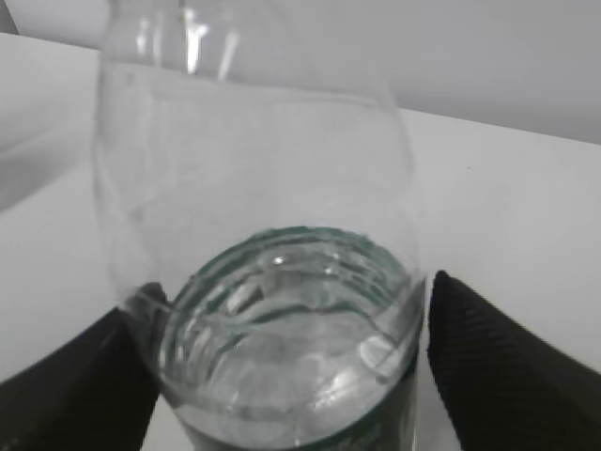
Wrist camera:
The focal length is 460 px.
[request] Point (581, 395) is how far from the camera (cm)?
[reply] 7 cm, roughly.
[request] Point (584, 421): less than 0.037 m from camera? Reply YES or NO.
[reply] NO
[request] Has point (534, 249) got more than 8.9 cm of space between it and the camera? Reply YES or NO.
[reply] YES
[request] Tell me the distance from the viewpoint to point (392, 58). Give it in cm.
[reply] It's roughly 35 cm from the lens.
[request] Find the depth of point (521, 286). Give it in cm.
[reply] 20 cm from the camera.
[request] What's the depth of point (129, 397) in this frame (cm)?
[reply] Approximately 10 cm.
